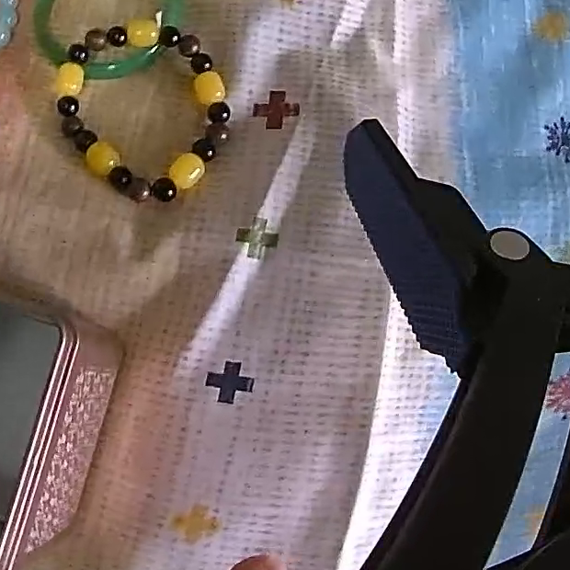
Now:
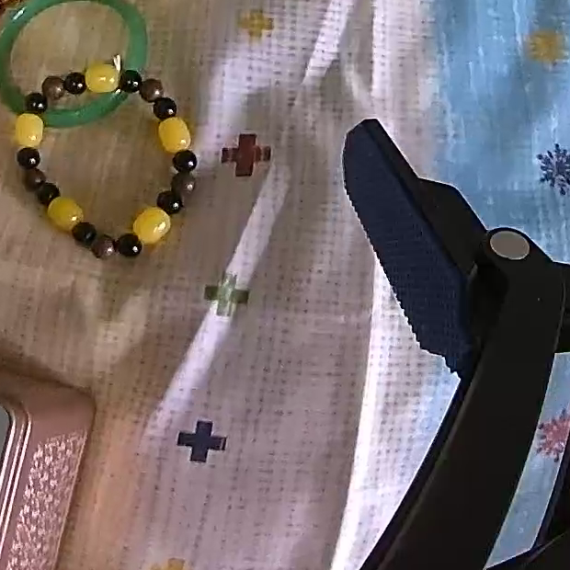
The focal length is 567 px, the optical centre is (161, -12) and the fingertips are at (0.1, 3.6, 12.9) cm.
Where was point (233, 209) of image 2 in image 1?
[263, 158]
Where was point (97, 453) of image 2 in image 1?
[124, 396]
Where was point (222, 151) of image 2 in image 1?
[253, 106]
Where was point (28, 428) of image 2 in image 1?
[72, 355]
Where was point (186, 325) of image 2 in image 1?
[217, 267]
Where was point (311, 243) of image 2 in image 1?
[337, 191]
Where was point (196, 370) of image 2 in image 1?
[226, 309]
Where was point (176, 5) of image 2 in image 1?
out of view
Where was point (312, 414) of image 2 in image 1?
[336, 356]
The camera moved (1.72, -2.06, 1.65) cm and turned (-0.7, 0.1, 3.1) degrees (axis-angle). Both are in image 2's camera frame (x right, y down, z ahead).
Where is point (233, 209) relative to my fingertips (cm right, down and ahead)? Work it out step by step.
Match in image 1: (263, 158)
Lens distortion: too large to triangulate
Depth by eye: about 20.5 cm
Right of the camera: about 2.8 cm
Down from the camera: about 8.5 cm
Offset = (right, down, depth) - fingertips = (2.8, 8.5, 20.5) - (0.1, 3.6, 12.9) = (2.7, 4.9, 7.6) cm
Would the fingertips close on that exact spot? no
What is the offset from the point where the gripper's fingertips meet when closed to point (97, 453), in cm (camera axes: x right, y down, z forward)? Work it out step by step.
Match in image 1: (124, 396)
Lens distortion: too large to triangulate
Depth by eye: about 15.1 cm
Right of the camera: about -2.3 cm
Down from the camera: about 16.7 cm
Offset = (right, down, depth) - fingertips = (-2.3, 16.7, 15.1) - (0.1, 3.6, 12.9) = (-2.4, 13.1, 2.2) cm
Would the fingertips close on that exact spot? no
